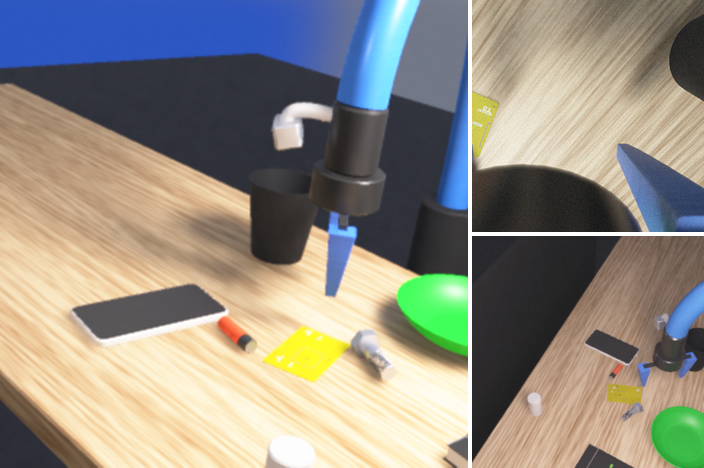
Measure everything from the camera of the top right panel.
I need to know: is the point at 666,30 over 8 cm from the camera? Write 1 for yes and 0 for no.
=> 1
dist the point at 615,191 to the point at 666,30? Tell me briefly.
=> Just about 14.8 cm.
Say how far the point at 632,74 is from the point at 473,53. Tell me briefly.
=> 12.5 cm
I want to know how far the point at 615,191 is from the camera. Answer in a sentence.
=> I'd say 20.7 cm.
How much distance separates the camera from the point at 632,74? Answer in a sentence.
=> Its depth is about 17.6 cm.
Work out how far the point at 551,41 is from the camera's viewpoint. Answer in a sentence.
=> Its depth is about 16.1 cm.
